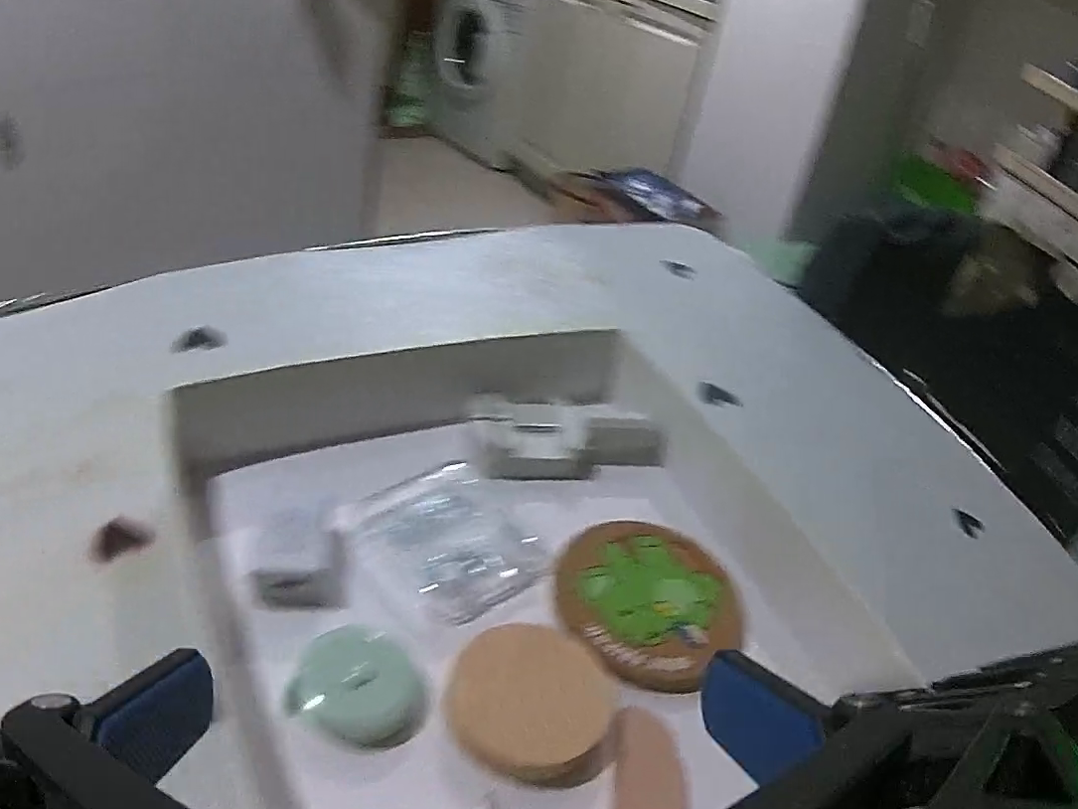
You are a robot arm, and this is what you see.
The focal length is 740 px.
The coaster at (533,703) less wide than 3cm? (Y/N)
N
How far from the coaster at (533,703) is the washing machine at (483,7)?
~287cm
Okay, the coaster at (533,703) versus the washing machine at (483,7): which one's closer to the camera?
the coaster
